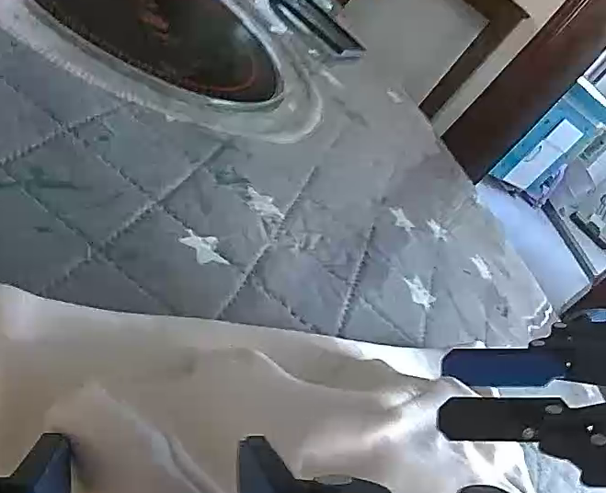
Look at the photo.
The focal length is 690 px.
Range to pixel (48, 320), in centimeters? 20.7
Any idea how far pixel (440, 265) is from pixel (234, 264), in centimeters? 20.6
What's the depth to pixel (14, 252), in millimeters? 236
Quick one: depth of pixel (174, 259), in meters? 0.294
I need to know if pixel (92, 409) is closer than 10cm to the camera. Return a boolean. false
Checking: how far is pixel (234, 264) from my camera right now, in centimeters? 32.0
